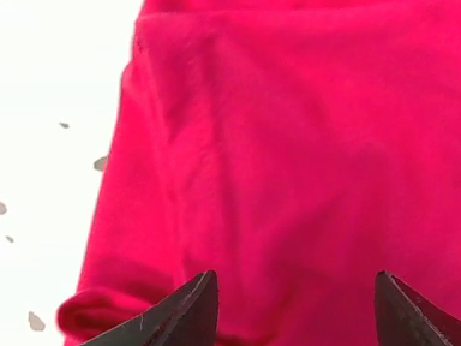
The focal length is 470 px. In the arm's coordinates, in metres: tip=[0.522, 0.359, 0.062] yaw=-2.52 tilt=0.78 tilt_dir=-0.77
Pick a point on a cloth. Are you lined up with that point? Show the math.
Cloth: pixel (431, 107)
Where the gripper would land if lowered straight down: (307, 267)
Gap right in the image: about 0.043 m
Gap up in the image: about 0.057 m
Image right, in the arm's axes = (cos(yaw), sin(yaw)) = (cos(-2.52), sin(-2.52)) = (-0.813, -0.582)
Image up, in the arm's axes = (-sin(yaw), cos(yaw)) = (0.582, -0.813)
Move = gap right * image right + gap up * image up = 0.043 * (-0.813, -0.582) + 0.057 * (0.582, -0.813) = (-0.002, -0.071) m
New position = tip + move = (0.522, 0.359) + (-0.002, -0.071) = (0.520, 0.288) m
Length of the move = sqrt((-0.002)^2 + (-0.071)^2) = 0.071 m
Lined up (within 0.02 m)? 0.071 >= 0.02, so no
